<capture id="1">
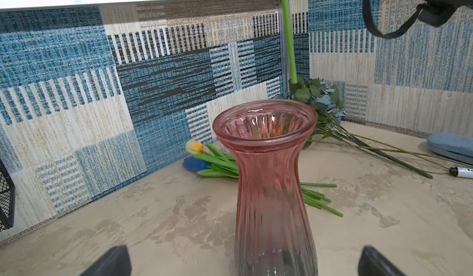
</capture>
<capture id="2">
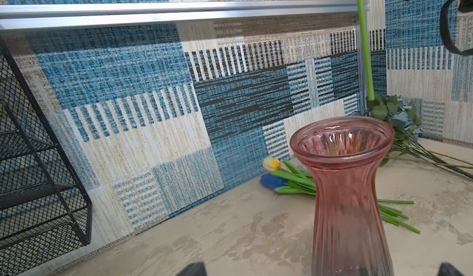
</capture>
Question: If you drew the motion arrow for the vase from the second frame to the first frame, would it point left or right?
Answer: Left.

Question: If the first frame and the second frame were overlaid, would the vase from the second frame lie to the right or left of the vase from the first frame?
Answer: Right.

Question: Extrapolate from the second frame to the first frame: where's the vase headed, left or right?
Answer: Left.

